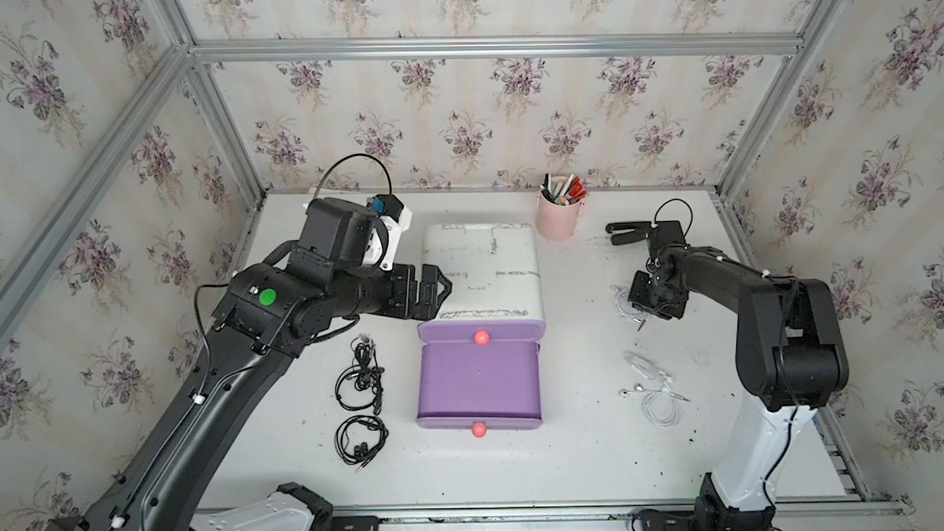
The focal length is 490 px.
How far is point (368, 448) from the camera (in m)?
0.833
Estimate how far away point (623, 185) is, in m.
1.277
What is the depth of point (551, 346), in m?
0.961
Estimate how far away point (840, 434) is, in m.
0.904
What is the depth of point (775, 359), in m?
0.526
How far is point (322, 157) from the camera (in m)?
1.193
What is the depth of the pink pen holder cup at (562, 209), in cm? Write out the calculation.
Edges: (562, 177), (562, 241)
Physical size: about 14.5 cm
Size in pixels = 241 - 177 = 64 px
Depth = focal length * physical size / size in pixels = 490 * 14.5 / 64 = 111.0 cm
